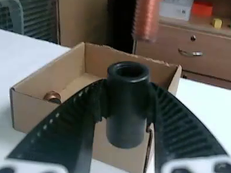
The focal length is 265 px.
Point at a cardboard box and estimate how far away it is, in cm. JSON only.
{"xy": [30, 107], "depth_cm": 26.8}
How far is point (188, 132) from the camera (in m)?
0.10
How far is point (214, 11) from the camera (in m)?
1.33
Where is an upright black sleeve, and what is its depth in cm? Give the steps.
Location: (127, 105)
Opposite edges: (127, 149), (130, 61)
Size in pixels = sqrt((130 - 127)**2 + (149 - 61)**2) = 88 px
Actual size ~ 4.3 cm
Distance from the camera = focal length * actual size / size in pixels = 265 * 4.3 / 88 = 12.9 cm
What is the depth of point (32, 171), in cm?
7.4
